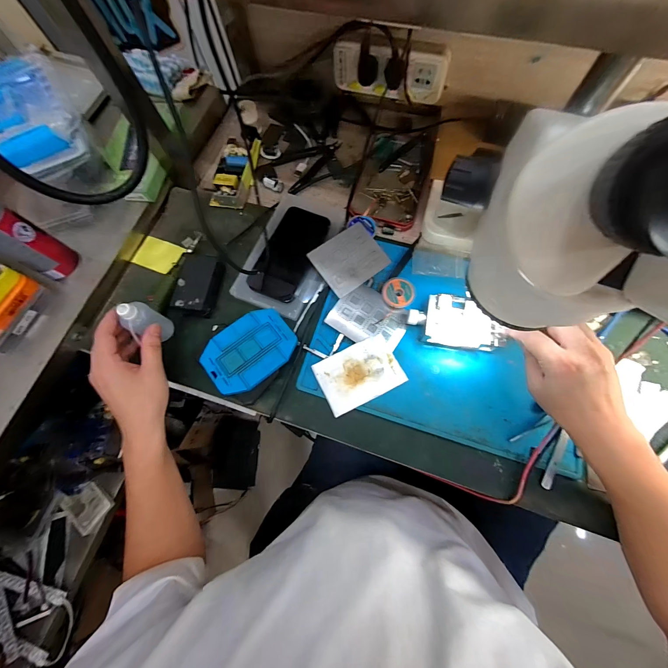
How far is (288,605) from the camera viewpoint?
8.60 inches

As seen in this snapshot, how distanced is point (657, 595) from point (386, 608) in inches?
10.55

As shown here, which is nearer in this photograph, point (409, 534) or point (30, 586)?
point (409, 534)

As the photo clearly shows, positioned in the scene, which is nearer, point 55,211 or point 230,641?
point 230,641

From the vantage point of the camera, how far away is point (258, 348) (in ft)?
1.257

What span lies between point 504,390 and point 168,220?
0.559 m

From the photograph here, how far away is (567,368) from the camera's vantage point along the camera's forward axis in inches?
10.66

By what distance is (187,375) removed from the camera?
413 mm

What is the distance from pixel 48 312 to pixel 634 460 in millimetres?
708

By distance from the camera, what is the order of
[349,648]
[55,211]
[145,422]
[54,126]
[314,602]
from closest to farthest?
[349,648] → [314,602] → [145,422] → [54,126] → [55,211]

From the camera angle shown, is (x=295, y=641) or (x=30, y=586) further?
(x=30, y=586)

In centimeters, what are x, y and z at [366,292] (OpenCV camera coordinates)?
(4.6, -5.9, 41.1)

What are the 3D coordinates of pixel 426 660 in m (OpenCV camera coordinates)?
(0.063, 0.223, 0.198)

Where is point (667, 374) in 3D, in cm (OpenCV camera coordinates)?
(41.1, 5.1, 35.8)

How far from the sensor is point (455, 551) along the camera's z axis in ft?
1.126

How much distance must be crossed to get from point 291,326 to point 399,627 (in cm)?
31.4

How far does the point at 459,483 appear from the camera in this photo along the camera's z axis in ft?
1.114

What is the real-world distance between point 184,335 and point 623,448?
1.678 ft

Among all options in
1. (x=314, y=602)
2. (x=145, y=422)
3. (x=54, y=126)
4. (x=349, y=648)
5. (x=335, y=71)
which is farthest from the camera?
(x=335, y=71)

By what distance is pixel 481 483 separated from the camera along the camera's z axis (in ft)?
1.103

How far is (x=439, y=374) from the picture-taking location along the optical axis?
0.379 metres

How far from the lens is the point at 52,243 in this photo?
384 millimetres

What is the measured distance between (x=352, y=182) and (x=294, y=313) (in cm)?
24.5
